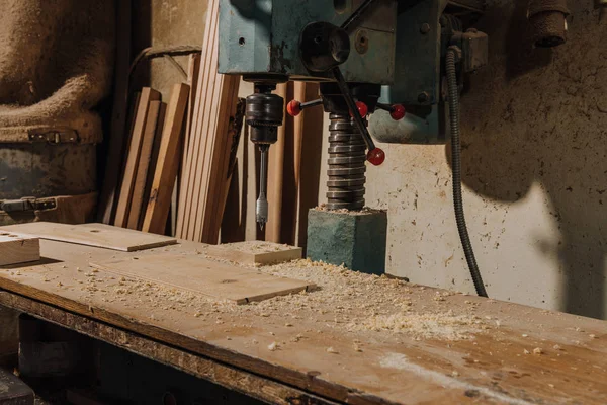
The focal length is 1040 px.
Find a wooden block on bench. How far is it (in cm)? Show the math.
Location: (255, 252)
Edges: (206, 251), (300, 253)
Apparent span = √((300 − 206)² + (253 − 251)²) = 94 px
Real span ≈ 16.1 cm
Distance = focal length × real span ÷ apparent span = 1040 × 16.1 ÷ 94 = 178.1 cm
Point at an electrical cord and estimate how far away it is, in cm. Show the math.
Location: (458, 168)
Edges: (448, 49), (481, 296)
Apparent span = √((481 − 448)² + (296 − 49)²) = 249 px
Real span ≈ 43.3 cm
Distance = focal length × real span ÷ apparent span = 1040 × 43.3 ÷ 249 = 180.9 cm
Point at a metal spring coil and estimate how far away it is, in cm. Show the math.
Location: (345, 164)
Edges: (344, 114), (347, 209)
Apparent span = √((347 − 344)² + (209 − 114)²) = 95 px
Real span ≈ 16.1 cm
Distance = focal length × real span ÷ apparent span = 1040 × 16.1 ÷ 95 = 176.3 cm
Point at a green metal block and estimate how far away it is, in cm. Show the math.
Location: (348, 239)
Edges: (308, 230), (384, 247)
Apparent span = √((384 − 308)² + (247 − 230)²) = 78 px
Real span ≈ 13.2 cm
Distance = focal length × real span ÷ apparent span = 1040 × 13.2 ÷ 78 = 176.0 cm
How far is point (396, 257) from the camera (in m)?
2.110
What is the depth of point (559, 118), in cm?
182.9
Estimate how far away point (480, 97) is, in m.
1.935
